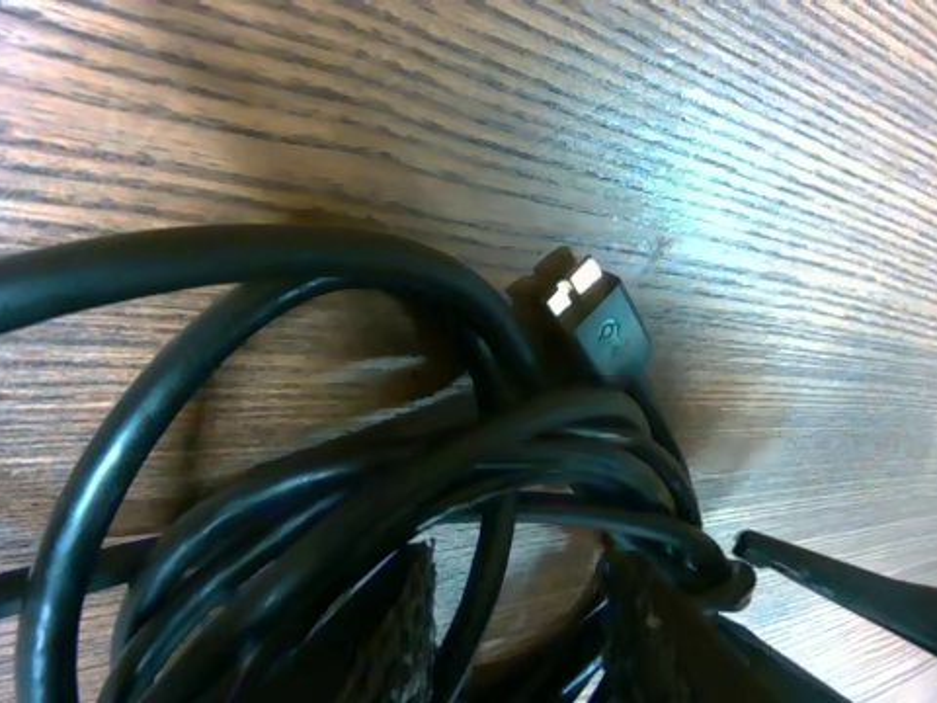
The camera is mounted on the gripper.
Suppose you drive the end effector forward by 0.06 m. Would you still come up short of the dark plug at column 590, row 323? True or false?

False

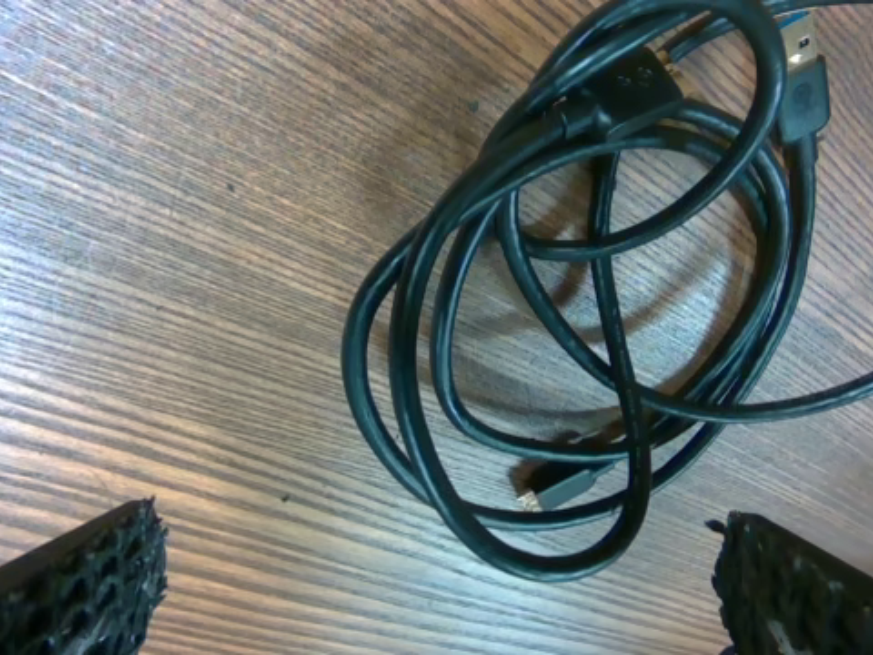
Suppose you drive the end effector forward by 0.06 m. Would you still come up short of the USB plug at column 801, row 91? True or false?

True

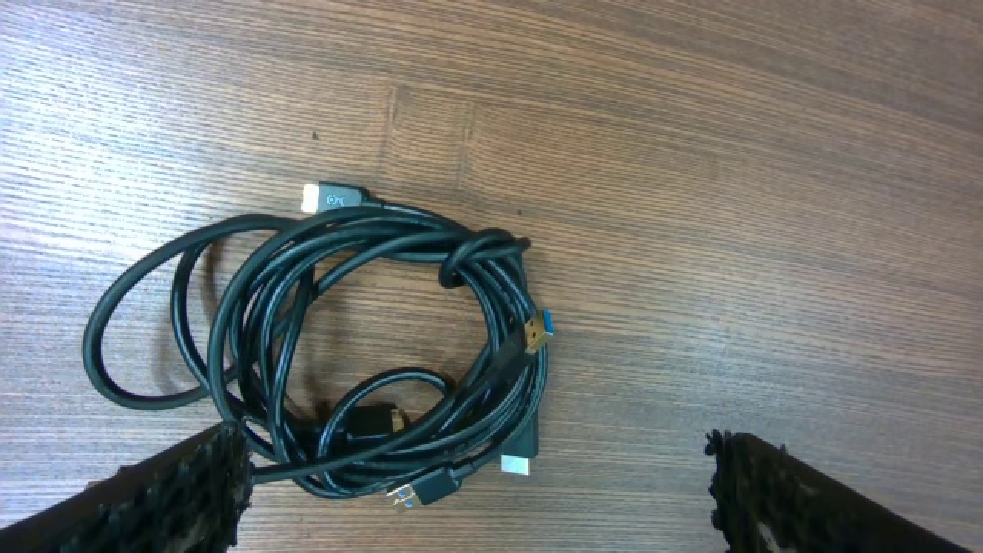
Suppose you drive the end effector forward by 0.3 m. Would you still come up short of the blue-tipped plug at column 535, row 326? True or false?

False

